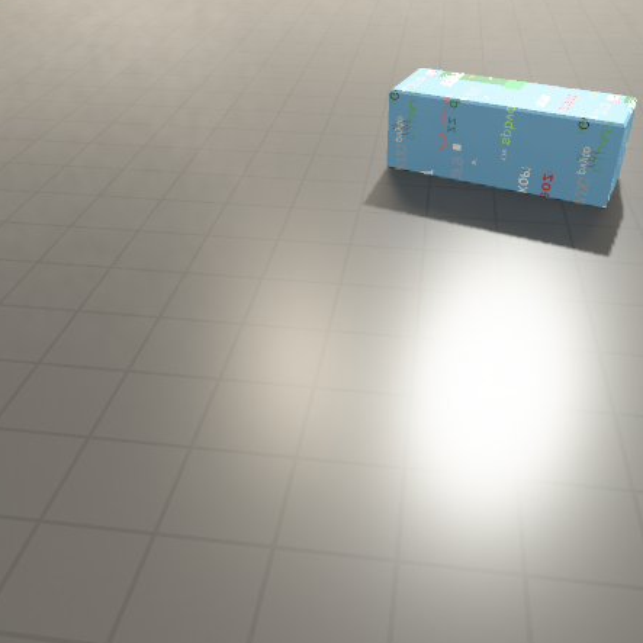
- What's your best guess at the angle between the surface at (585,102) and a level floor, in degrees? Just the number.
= 0
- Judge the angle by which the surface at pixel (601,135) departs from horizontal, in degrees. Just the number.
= 90
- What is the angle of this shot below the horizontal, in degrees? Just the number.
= 35
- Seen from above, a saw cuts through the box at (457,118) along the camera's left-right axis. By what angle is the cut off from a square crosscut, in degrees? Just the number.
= 62
